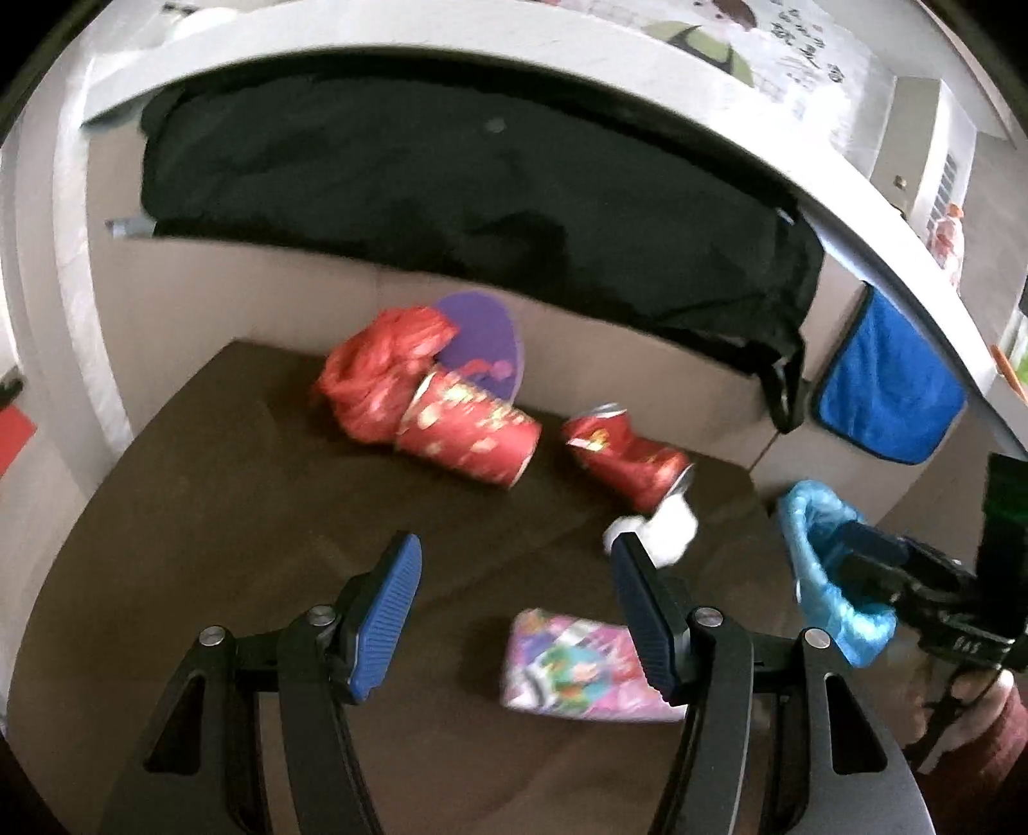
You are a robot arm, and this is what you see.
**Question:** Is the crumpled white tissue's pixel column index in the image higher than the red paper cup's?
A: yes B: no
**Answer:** A

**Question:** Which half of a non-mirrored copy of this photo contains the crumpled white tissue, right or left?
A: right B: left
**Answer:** A

